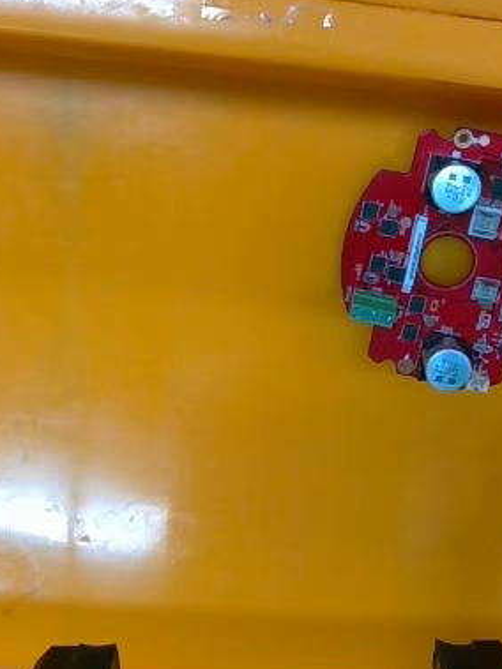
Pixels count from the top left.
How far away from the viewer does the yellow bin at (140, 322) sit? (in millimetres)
258
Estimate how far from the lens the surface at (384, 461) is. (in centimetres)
28.1
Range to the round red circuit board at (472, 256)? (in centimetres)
24.3
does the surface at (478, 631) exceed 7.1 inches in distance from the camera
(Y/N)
Y
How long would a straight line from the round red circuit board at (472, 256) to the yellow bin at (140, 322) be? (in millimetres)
122
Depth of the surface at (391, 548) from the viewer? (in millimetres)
297
